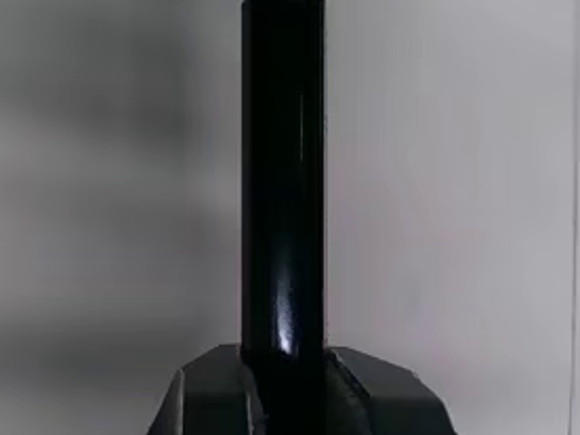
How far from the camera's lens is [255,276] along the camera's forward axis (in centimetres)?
9.7

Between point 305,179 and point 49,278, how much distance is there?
2.45 inches

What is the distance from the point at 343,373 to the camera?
93 mm

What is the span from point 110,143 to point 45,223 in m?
0.021

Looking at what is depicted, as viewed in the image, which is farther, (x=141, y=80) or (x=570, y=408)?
(x=570, y=408)

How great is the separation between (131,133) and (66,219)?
0.87 inches

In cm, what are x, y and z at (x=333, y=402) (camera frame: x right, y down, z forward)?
(0.5, 2.0, 9.1)

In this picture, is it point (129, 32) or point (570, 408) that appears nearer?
point (129, 32)

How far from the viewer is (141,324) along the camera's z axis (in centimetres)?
15.2

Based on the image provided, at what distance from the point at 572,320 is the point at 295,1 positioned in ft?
0.602

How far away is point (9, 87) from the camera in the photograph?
0.143m

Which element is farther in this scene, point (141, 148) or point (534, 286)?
point (534, 286)

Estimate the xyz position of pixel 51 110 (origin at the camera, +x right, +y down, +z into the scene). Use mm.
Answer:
(-42, -19, 147)

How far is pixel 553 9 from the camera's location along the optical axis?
27.3 cm

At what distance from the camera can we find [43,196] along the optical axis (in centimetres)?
14.3

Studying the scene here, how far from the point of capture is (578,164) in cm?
27.1

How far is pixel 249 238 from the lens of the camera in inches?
3.92

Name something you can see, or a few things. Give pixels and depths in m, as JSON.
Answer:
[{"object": "marker", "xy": [284, 141], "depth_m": 0.100}]
